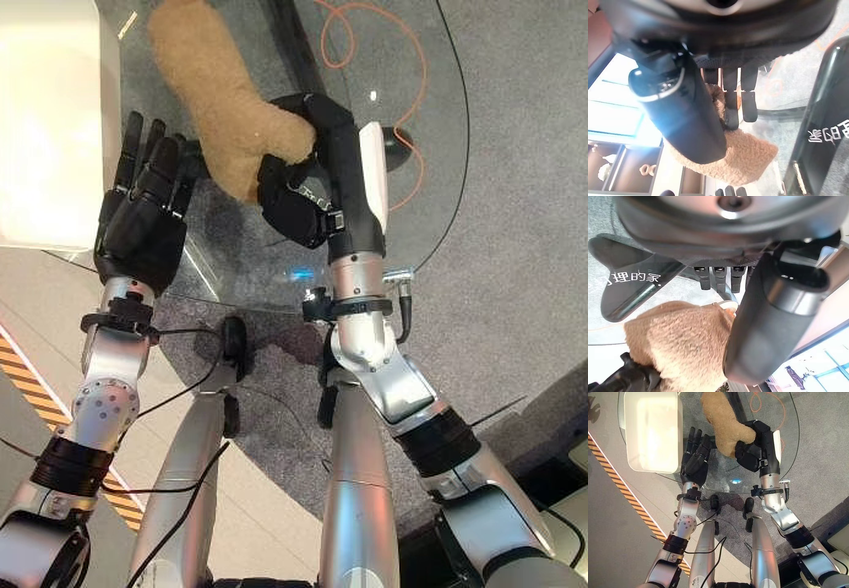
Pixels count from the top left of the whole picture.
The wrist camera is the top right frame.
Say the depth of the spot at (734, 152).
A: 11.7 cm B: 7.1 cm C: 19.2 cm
A
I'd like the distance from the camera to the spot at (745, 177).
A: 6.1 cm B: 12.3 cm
B
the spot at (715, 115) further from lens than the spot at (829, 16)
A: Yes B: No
A
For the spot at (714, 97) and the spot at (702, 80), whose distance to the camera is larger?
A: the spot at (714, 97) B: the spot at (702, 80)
A
